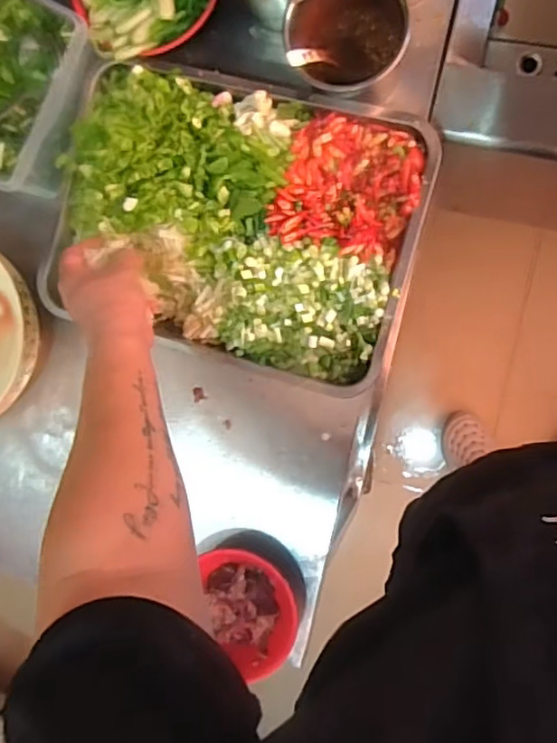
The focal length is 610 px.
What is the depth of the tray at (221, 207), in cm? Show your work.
Edges: (61, 164), (404, 248)
Actual size ≈ 36.5 cm
Size in the image = √((404 − 61)² + (248 − 164)²) = 353 px
Distance = focal length × actual size ÷ size in the image = 610 × 36.5 ÷ 353 = 63.1 cm
